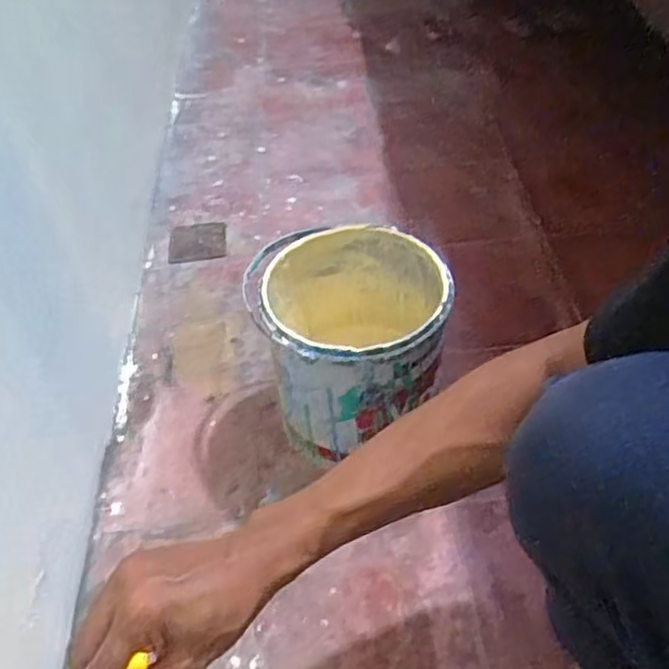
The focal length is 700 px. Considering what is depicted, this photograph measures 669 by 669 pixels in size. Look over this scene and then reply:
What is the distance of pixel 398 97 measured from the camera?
1.226m

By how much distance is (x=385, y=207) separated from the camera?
104.6cm

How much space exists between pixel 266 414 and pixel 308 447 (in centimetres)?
8.8

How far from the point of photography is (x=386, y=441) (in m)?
0.466

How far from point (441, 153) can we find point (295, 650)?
2.511 feet

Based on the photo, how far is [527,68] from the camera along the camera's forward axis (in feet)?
3.820

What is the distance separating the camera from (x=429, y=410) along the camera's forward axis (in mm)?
466

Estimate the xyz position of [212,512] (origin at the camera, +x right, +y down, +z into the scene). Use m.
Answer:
(-0.122, 0.179, 0.707)

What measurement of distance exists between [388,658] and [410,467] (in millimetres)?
241

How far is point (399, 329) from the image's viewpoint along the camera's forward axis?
78.5 cm

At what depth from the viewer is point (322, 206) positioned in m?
1.040

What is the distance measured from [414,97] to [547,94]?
22.5 cm

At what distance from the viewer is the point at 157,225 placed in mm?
1026

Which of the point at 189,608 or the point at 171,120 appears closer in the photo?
the point at 189,608

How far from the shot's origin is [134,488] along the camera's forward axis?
0.735 metres

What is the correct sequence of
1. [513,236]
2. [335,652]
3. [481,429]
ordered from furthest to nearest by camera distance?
[513,236] → [335,652] → [481,429]

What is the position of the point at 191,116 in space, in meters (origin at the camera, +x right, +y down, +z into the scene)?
(-0.253, -0.386, 1.243)

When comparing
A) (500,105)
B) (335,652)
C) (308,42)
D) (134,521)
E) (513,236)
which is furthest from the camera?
(308,42)

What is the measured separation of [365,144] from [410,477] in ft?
2.653

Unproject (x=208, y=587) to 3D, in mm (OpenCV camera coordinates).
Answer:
(-73, 147, 410)

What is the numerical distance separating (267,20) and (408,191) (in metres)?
0.702

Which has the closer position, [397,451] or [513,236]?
[397,451]
